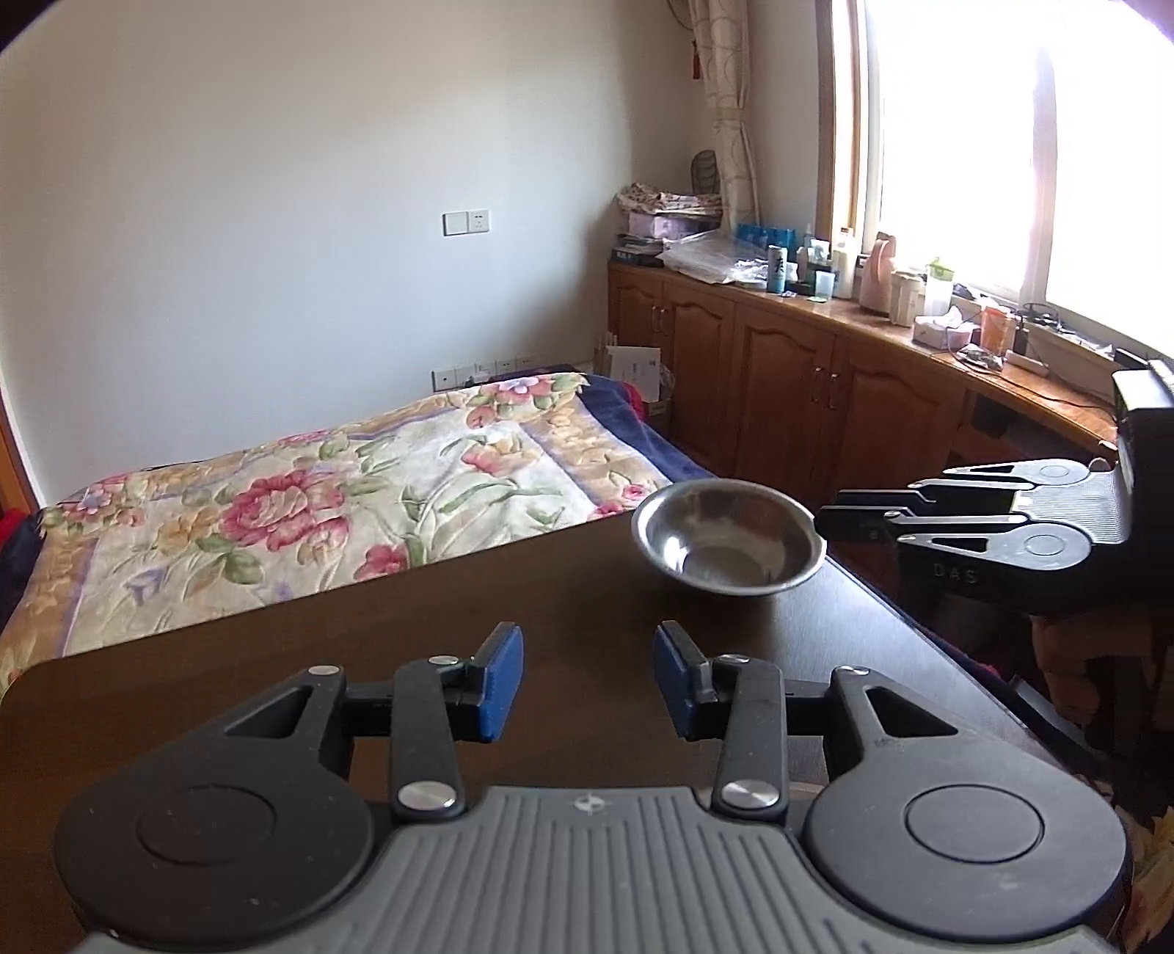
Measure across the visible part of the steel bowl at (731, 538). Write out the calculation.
Real span ≈ 13.5 cm
Edges: (632, 521), (825, 553)
Span in the image = √((825 - 632)² + (553 - 521)²) = 196 px
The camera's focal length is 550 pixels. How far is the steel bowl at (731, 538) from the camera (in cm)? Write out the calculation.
Distance from the camera = focal length · real span / span in the image = 550 · 13.5 / 196 = 37.9 cm
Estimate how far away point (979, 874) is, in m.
0.039
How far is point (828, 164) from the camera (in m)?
1.457
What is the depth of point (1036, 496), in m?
0.194
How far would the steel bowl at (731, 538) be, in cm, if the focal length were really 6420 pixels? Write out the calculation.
Distance from the camera = focal length · real span / span in the image = 6420 · 13.5 / 196 = 442.2 cm
